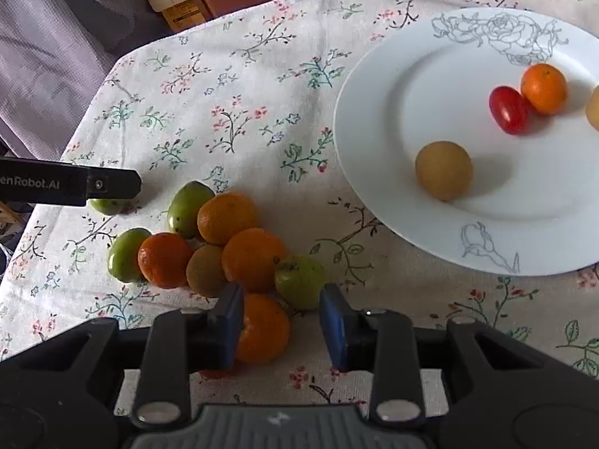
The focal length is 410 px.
(1) If the red cherry tomato at pixel (x=509, y=107) were pushed to the right in the image, would it end up nearer the photo's centre?
Solution: no
(2) Looking at this photo's reflection in a mirror, which side of the picture is the white plate at pixel (x=555, y=198) on, right or left?
Solution: left
(3) Measuring how far the red cherry tomato at pixel (x=509, y=107) is from the orange at pixel (x=263, y=339), with the tape's end hooked on the orange at pixel (x=263, y=339), which way does the tape run across the photo: right or left?
Solution: right
